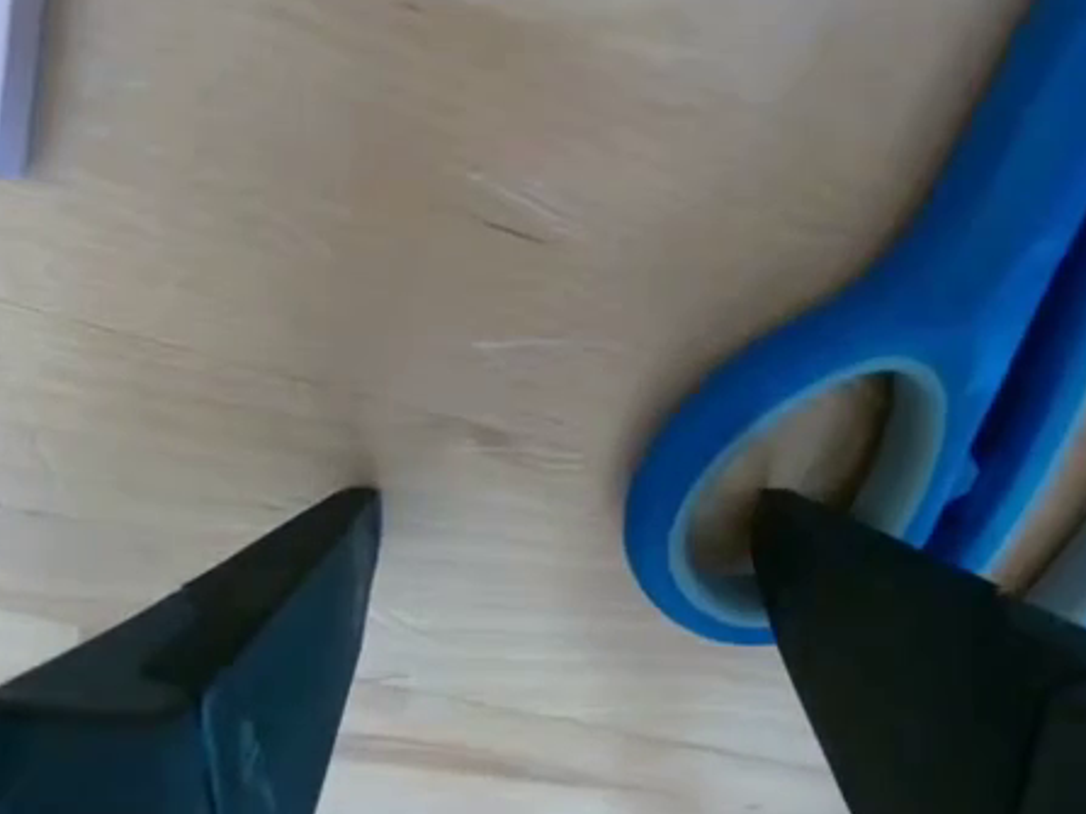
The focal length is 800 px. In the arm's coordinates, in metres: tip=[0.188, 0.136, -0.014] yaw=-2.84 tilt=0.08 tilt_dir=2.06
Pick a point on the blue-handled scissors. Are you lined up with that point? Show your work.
Blue-handled scissors: pixel (1058, 261)
Going straight down, the gripper lands at: (574, 515)
Offset right in the image ≈ 0.049 m
Offset up in the image ≈ 0.039 m
Image right, in the arm's axes = (cos(yaw), sin(yaw)) = (cos(-2.84), sin(-2.84)) = (-0.955, -0.297)
Image up, in the arm's axes = (-sin(yaw), cos(yaw)) = (0.297, -0.955)
Move = offset right · image right + offset up · image up = 0.049 · (-0.955, -0.297) + 0.039 · (0.297, -0.955) = (-0.035, -0.052) m
Goal = tip + move = (0.188, 0.136) + (-0.035, -0.052) = (0.153, 0.084) m
Length of the move = √((-0.035)² + (-0.052)²) = 0.063 m
Lined up (within 0.02 m)? 0.063 ≥ 0.02, so no
